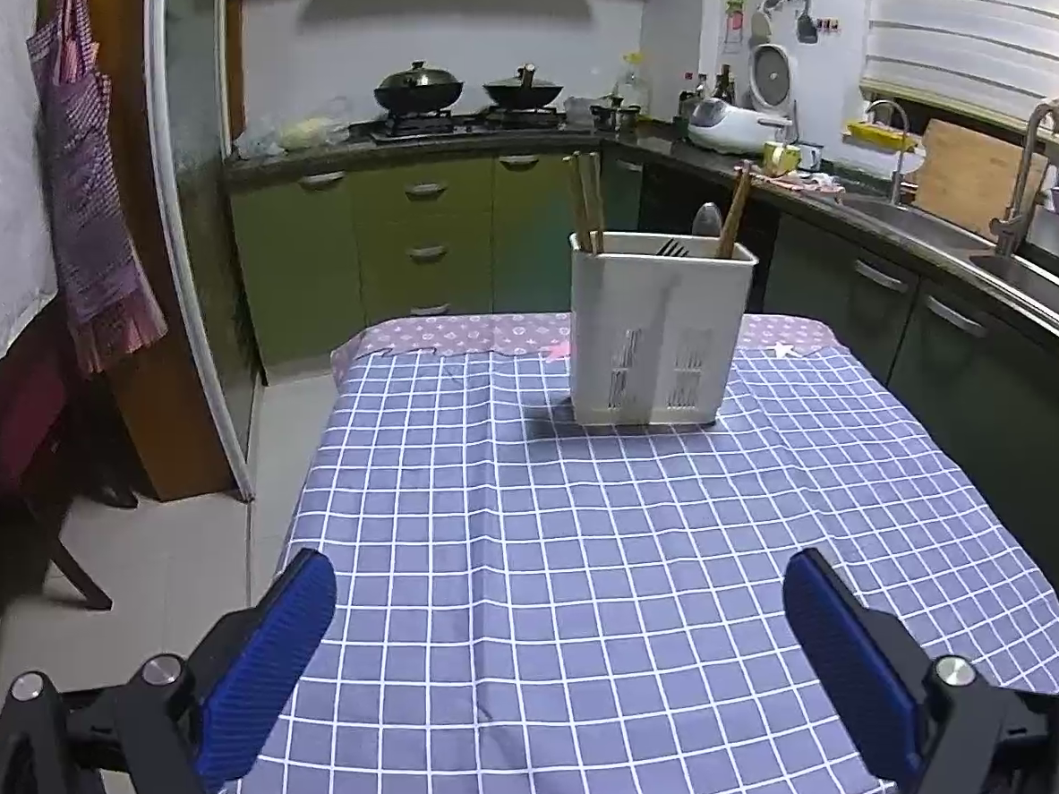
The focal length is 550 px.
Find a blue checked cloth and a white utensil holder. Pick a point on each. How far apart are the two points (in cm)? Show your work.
Blue checked cloth: at (610, 577), depth ≈ 34.5 cm
White utensil holder: at (659, 331), depth ≈ 43.1 cm
Offset across the image ≈ 17.6 cm
Depth offset = 43.1 − 34.5 = 8.6 cm
Straight-line distance = √(offset across the image² + depth offset²) = √(17.6² + 8.6²) = 19.6 cm
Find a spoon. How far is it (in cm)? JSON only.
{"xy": [705, 219], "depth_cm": 44.3}
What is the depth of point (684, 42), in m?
1.866
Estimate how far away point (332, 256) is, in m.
1.645
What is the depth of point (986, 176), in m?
1.015
